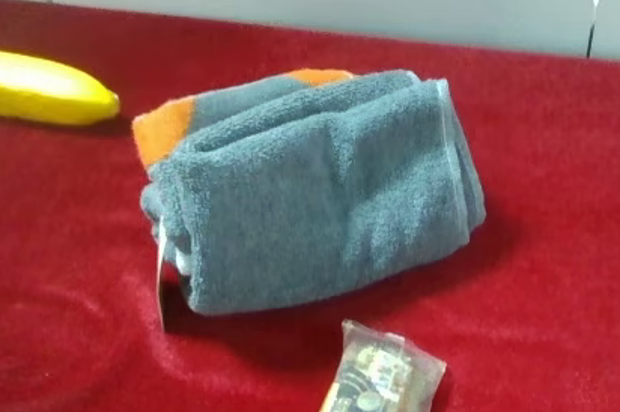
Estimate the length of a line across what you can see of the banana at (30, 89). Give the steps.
Real span ≈ 3.9 cm
Opposite edges: (28, 119), (34, 58)
Span in the image = √((34 − 28)² + (119 − 58)²) = 61 px
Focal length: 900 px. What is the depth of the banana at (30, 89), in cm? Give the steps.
Depth = focal length × real span ÷ span in the image = 900 × 3.9 ÷ 61 = 57.5 cm
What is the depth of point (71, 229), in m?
0.542
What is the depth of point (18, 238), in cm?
53.8
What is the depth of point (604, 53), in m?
0.653
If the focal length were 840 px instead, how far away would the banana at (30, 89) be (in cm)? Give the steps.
Depth = focal length × real span ÷ span in the image = 840 × 3.9 ÷ 61 = 53.7 cm
